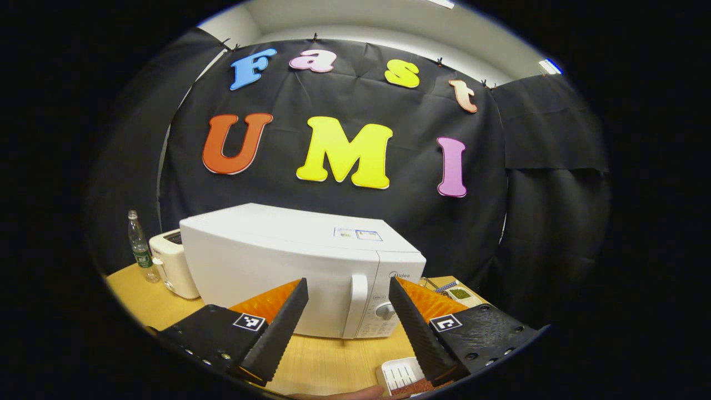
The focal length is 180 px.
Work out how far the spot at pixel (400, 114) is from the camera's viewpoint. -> 25.6 in
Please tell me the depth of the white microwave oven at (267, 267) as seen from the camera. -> 7.9 in
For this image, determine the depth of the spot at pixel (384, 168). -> 25.4 in
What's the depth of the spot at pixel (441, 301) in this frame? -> 3.8 in
